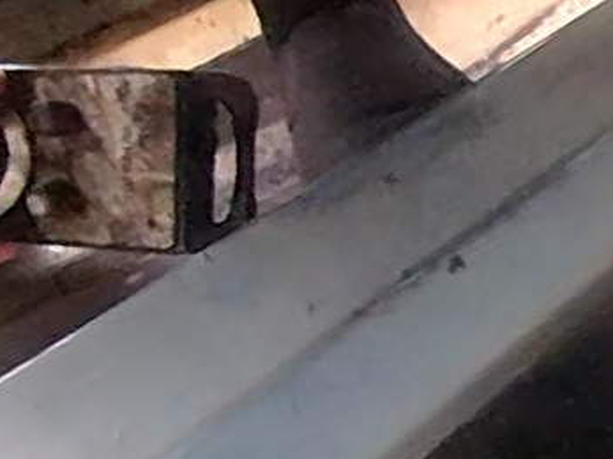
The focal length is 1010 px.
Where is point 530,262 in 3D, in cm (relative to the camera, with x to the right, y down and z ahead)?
(6.2, 0.9, 27.9)

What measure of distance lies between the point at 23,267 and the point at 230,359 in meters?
0.536

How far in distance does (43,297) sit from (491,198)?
20.26 inches

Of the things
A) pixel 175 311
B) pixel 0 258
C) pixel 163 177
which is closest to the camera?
pixel 175 311

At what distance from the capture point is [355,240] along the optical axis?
32.6cm

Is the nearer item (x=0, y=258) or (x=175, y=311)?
(x=175, y=311)

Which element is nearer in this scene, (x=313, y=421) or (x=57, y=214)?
(x=313, y=421)

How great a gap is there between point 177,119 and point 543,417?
0.229 meters

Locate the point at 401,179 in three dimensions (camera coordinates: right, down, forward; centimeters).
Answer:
(3.3, -1.7, 34.4)

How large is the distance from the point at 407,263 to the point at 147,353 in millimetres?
85

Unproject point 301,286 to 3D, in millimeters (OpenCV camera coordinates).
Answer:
(-2, 18, 315)

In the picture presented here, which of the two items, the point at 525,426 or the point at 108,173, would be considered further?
the point at 108,173

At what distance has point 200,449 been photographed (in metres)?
0.244

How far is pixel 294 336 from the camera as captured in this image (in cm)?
30.3

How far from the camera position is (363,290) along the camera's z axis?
1.028 feet

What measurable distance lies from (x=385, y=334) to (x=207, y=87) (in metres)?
0.168

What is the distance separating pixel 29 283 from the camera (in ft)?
2.587

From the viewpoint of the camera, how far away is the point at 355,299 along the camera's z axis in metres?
0.312

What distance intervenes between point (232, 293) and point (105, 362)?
0.145 feet

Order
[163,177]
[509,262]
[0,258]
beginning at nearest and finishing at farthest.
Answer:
[509,262], [163,177], [0,258]

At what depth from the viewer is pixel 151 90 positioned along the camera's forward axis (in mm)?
394

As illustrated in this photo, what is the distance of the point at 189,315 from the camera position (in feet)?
1.006

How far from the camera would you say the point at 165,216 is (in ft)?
1.305
